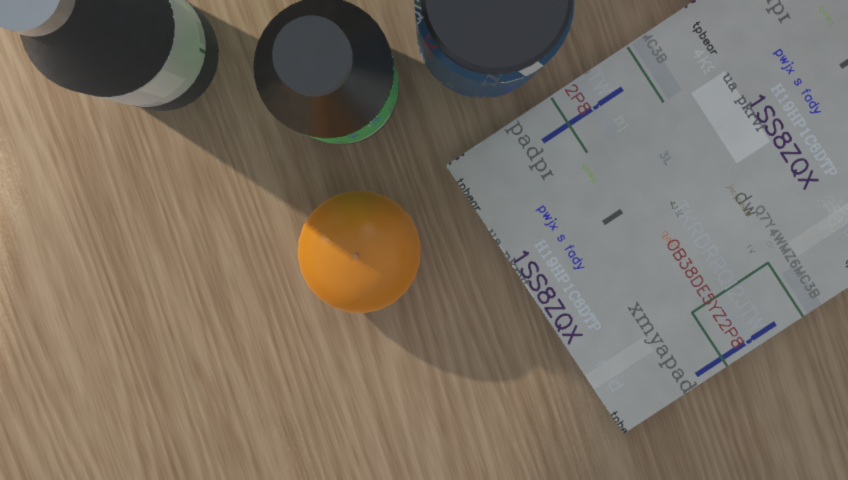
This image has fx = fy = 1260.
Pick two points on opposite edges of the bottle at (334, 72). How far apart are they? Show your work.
Real size ~ 6.0 cm
Opposite edges: (254, 72), (396, 72)
Apparent size = 396 - 254 = 142 px
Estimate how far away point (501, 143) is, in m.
0.649
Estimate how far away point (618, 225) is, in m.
0.651
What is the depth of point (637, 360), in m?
0.654
